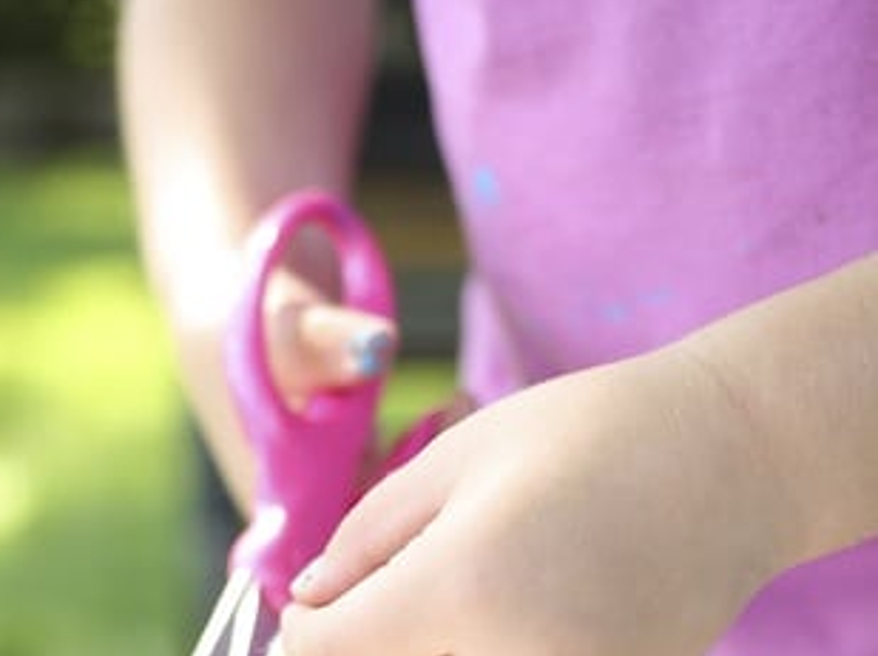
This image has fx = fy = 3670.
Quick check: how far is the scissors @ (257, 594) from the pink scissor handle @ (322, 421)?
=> about 4.9 cm
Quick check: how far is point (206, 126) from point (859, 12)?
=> about 14.8 cm
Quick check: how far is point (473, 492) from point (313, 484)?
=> about 10.8 cm
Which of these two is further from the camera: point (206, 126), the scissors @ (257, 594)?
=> point (206, 126)
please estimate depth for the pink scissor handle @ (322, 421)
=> about 62.0 cm
